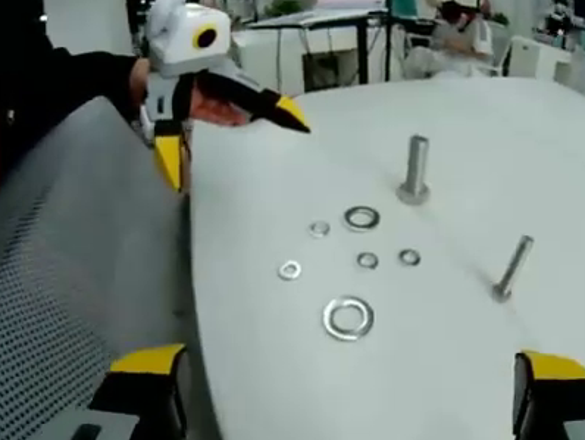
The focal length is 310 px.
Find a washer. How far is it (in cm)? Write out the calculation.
Position in the image: (349, 336)
Opposite edges: (322, 318), (374, 318)
Size in the image = 374 - 322 = 52 px
True size ≈ 3.7 cm
Depth = focal length * true size / size in the image = 310 * 3.7 / 52 = 22.1 cm
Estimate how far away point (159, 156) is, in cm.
23.8
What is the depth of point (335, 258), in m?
0.264
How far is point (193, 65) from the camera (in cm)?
24.1
